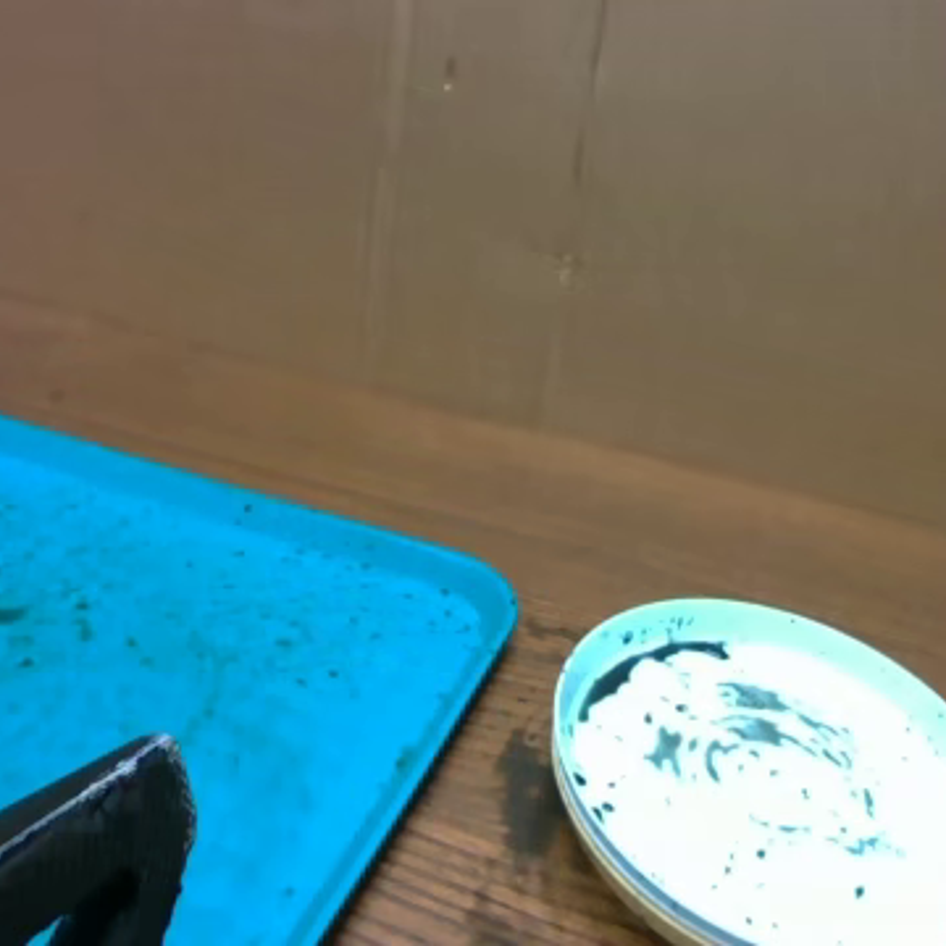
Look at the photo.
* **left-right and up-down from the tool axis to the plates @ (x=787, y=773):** right: 76 millimeters, down: 183 millimeters
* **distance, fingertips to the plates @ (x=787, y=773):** 274 millimeters
